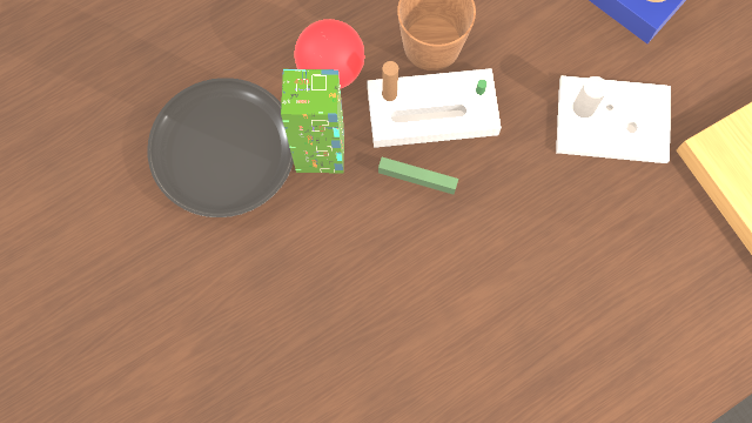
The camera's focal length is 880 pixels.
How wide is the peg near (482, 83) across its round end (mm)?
About 9 millimeters
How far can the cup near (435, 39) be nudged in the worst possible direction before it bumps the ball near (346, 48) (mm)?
About 38 millimeters
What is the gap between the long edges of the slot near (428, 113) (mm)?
About 13 millimeters
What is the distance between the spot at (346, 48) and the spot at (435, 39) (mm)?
About 110 millimeters
